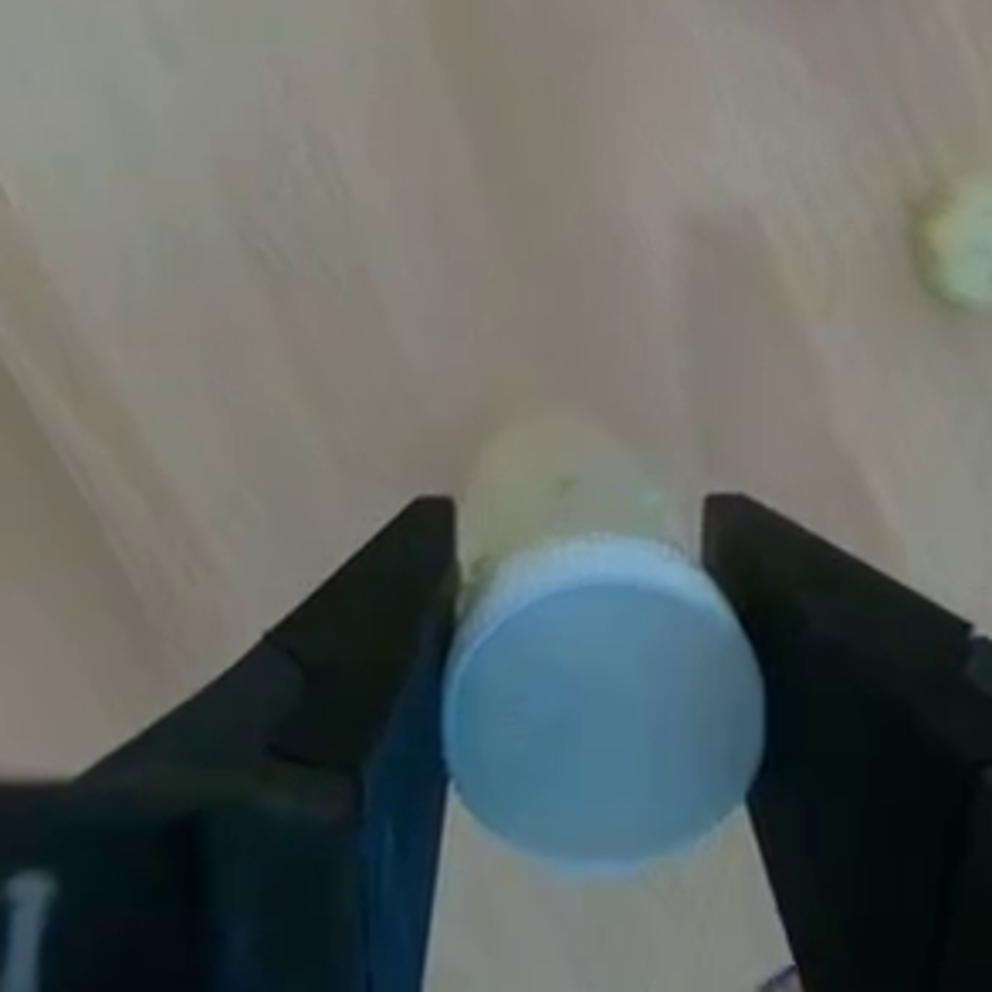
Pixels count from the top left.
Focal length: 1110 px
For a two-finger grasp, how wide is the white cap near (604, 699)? Approximately 25 mm
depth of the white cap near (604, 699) Approximately 85 mm
